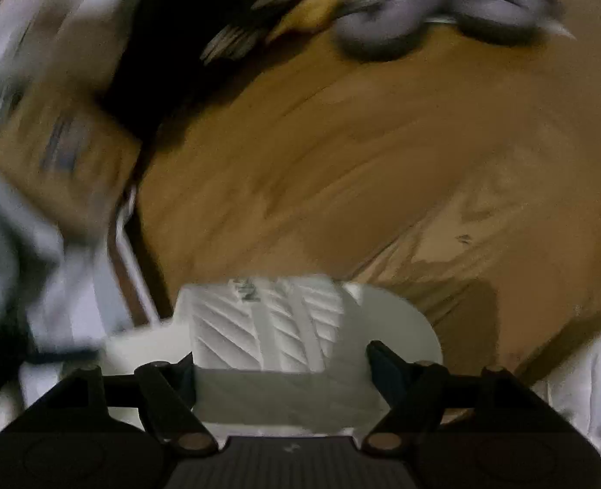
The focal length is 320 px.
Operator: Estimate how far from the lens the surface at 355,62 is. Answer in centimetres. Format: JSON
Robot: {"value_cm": 37.6}
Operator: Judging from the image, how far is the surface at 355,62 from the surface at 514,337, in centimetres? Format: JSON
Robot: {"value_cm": 36.7}
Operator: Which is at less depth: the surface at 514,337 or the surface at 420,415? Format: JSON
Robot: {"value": "surface at 420,415"}
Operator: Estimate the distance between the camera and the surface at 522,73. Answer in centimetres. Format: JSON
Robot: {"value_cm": 28.1}
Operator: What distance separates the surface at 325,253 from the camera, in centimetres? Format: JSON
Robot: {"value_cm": 26.5}
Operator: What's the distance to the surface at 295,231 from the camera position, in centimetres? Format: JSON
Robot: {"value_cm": 28.5}
